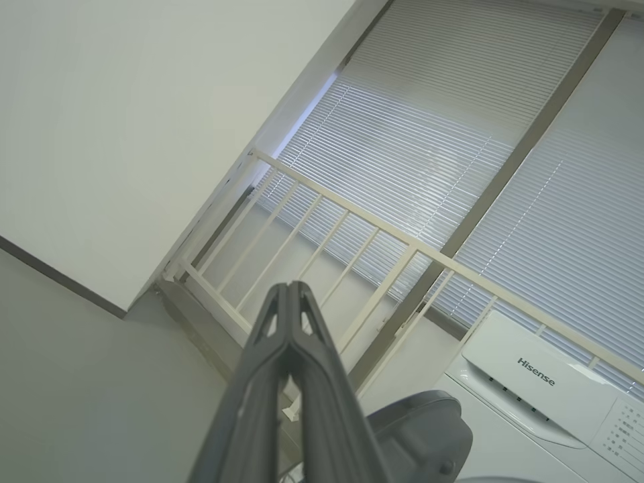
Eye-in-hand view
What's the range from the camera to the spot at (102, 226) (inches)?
48.8
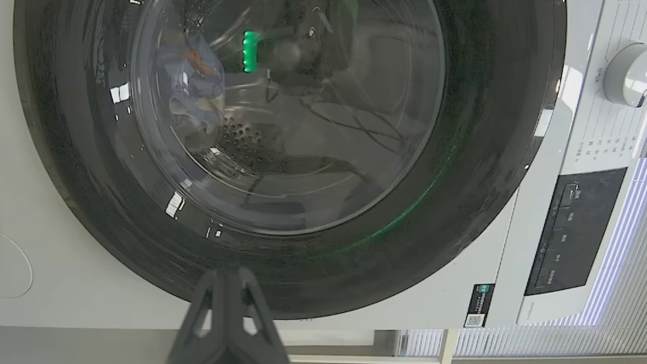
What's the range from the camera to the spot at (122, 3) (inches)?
13.2
